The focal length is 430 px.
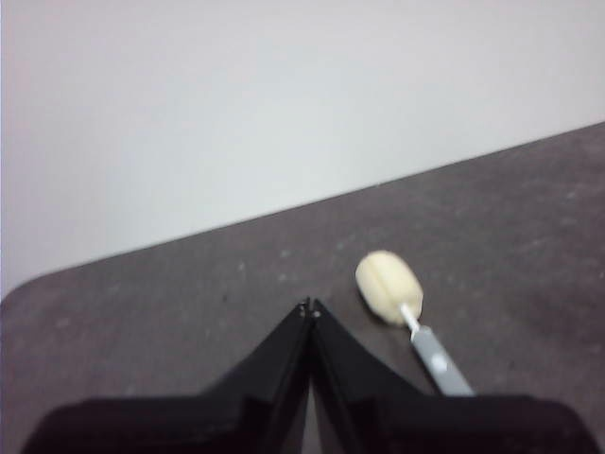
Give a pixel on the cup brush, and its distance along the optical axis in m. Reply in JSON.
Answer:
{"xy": [402, 304], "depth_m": 0.401}

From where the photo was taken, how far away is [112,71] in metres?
0.645

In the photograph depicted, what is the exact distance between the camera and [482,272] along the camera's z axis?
1.562 ft

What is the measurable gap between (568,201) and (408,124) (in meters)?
0.314

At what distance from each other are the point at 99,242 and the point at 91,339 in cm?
26.3

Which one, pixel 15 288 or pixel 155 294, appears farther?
pixel 15 288

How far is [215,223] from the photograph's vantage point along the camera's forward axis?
77.6 cm

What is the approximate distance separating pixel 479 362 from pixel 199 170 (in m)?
0.542

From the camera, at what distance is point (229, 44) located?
674 mm

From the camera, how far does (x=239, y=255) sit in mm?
650

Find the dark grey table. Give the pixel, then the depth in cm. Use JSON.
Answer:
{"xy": [171, 304], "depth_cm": 55.1}

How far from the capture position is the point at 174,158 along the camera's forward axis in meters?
0.714

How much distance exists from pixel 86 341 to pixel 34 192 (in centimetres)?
30.5

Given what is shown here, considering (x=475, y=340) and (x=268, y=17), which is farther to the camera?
(x=268, y=17)

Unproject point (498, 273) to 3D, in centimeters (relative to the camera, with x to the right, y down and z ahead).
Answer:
(20.5, 5.0, 46.8)

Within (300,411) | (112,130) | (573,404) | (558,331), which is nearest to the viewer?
(300,411)

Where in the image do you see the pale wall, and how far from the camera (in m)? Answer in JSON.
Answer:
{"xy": [285, 94], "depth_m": 0.724}

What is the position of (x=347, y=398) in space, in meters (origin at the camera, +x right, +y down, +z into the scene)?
(0.007, 0.031, 0.078)

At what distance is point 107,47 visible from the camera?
0.633 metres

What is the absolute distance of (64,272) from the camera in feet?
2.391
